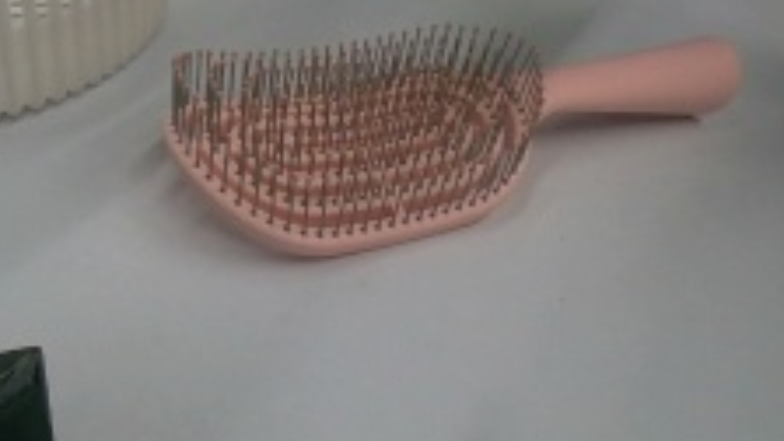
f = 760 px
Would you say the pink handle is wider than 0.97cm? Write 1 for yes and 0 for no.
1
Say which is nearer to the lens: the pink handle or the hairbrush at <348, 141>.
the hairbrush
